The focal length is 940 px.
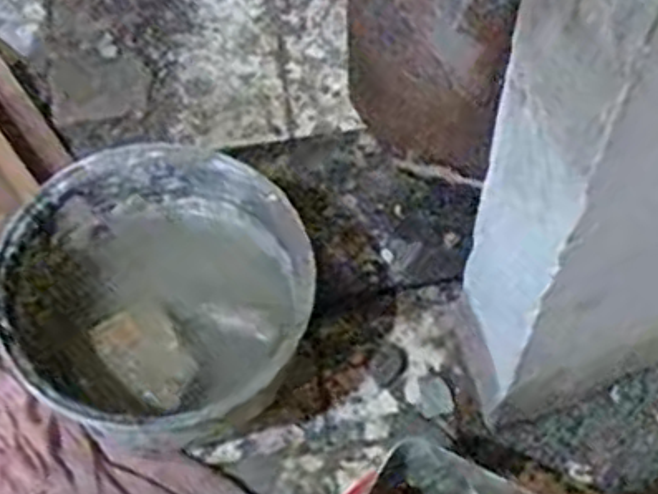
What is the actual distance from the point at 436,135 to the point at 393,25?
13.5cm

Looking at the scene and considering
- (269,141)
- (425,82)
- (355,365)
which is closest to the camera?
(425,82)

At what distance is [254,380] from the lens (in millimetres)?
721

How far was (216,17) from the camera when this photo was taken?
1.032 metres

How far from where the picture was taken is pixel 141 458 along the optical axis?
789 mm

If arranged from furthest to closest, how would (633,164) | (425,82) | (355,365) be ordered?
(355,365) > (425,82) > (633,164)

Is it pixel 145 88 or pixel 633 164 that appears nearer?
pixel 633 164

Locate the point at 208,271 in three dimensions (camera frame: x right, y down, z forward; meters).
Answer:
(-0.115, 0.023, 0.904)

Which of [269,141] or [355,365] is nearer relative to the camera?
[355,365]

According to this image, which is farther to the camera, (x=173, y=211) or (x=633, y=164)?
(x=173, y=211)

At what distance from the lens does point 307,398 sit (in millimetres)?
842

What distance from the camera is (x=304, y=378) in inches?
33.67

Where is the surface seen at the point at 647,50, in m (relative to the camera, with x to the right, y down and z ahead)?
(0.118, -0.073, 0.340)

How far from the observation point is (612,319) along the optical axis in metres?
0.629

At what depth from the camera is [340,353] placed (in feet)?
2.819

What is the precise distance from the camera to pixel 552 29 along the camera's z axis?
419 millimetres

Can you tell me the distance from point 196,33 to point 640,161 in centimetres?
69.2

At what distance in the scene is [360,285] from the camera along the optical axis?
34.90 inches

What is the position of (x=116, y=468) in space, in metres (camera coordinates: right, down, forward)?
(-0.173, 0.181, 0.786)

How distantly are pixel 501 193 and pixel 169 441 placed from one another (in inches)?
14.94

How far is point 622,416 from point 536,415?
73mm

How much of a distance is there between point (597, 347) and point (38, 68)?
2.246 ft

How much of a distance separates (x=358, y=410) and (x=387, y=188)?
0.738 ft
